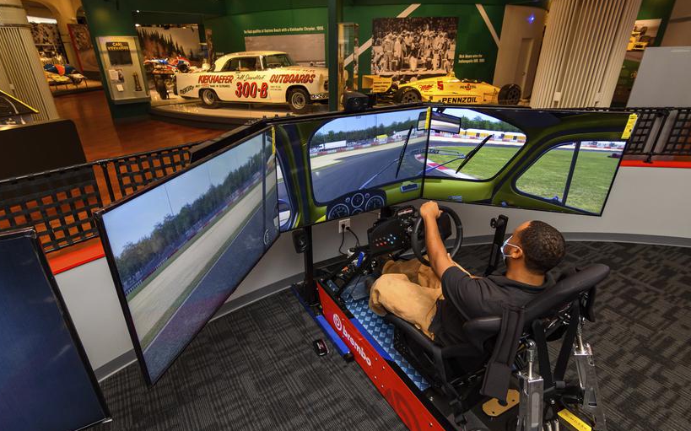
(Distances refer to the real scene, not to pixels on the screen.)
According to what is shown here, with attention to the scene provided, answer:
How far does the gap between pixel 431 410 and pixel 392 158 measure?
162 centimetres

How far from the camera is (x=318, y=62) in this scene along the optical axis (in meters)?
10.3

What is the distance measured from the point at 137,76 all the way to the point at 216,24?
3.86 meters

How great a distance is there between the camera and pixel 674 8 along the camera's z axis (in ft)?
26.8

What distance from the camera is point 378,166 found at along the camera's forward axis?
2.56 metres

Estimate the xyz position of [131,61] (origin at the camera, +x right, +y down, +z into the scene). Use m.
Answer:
(-5.23, -3.76, 8.59)

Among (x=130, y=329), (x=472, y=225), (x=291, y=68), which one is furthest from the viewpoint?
(x=291, y=68)

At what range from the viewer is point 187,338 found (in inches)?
63.0

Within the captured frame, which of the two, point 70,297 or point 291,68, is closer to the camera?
point 70,297

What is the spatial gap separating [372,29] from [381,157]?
8617 millimetres

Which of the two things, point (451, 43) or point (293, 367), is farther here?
point (451, 43)

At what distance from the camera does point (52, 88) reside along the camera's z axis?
14000 millimetres

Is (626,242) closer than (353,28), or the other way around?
(626,242)

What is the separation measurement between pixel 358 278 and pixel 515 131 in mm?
1543

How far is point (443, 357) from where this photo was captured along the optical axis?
1.58 meters

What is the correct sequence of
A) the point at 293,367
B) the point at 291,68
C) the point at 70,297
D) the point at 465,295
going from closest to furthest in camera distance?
the point at 465,295 → the point at 70,297 → the point at 293,367 → the point at 291,68

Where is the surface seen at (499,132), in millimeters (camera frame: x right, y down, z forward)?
(1079, -581, 2577)

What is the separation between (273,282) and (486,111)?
88.7 inches

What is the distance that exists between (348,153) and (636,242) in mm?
3886

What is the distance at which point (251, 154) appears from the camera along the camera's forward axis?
185 centimetres

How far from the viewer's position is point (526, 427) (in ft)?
4.66

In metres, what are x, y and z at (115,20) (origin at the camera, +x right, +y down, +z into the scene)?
(-5.33, -4.50, 8.16)

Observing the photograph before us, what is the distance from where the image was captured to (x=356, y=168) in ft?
8.09
